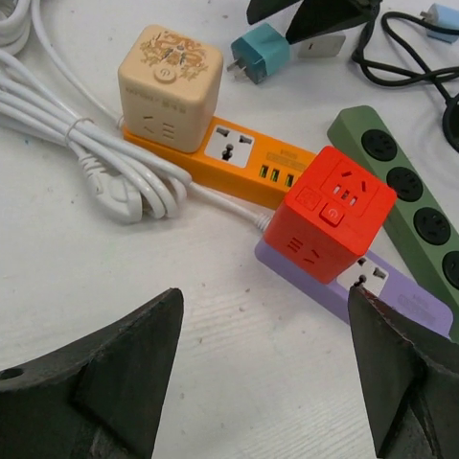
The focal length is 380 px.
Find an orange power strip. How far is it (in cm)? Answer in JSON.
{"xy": [240, 162], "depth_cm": 29.3}
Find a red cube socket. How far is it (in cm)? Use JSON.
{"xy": [326, 223], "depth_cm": 22.0}
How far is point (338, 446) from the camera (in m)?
0.25
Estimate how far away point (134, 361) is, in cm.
9.7
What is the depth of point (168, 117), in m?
0.25
